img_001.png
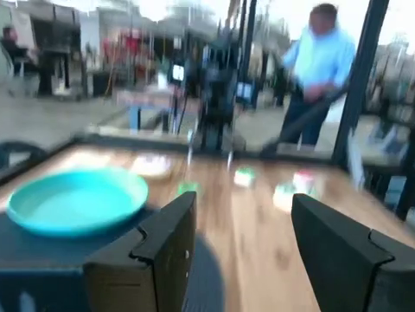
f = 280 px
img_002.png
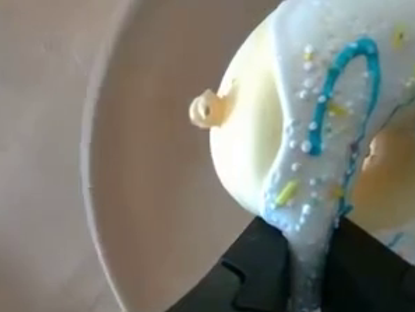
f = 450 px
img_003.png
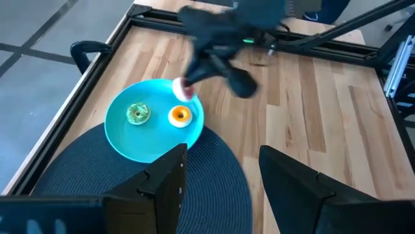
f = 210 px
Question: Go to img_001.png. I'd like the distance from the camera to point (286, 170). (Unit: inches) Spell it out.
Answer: Twenty-nine inches.

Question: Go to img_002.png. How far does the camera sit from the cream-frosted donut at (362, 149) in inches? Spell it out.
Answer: Three inches.

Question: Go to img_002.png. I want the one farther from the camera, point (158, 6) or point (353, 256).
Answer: Point (158, 6).

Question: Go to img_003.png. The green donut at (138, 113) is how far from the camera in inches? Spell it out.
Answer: Eighteen inches.

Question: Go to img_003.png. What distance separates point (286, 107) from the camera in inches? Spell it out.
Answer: Twenty inches.

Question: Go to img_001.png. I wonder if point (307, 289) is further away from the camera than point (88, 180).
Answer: No.

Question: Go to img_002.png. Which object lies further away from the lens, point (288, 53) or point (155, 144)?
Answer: Point (155, 144).

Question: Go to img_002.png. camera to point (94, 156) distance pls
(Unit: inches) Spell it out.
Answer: Six inches.

